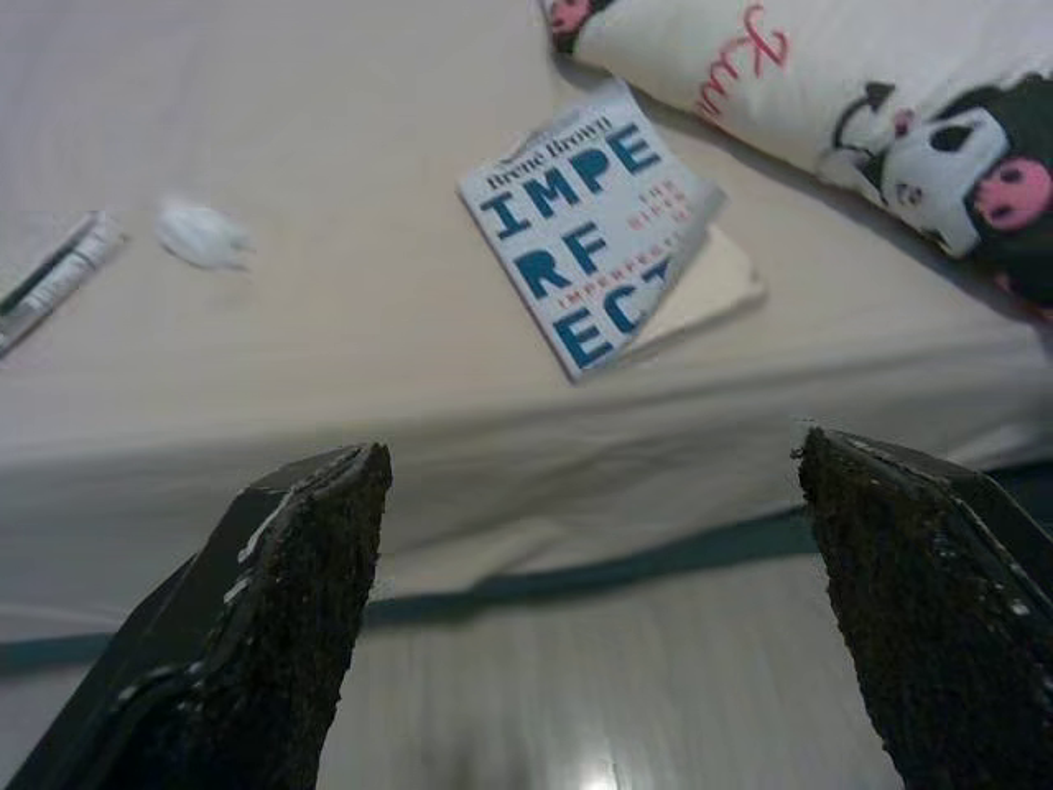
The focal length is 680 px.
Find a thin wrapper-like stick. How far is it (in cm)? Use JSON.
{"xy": [58, 272], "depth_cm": 52.6}
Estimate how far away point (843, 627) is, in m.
0.09
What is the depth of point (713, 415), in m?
0.47
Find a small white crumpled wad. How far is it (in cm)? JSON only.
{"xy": [204, 236], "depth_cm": 54.1}
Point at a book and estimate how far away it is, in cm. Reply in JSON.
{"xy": [599, 223], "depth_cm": 50.0}
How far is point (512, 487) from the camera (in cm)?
51.7
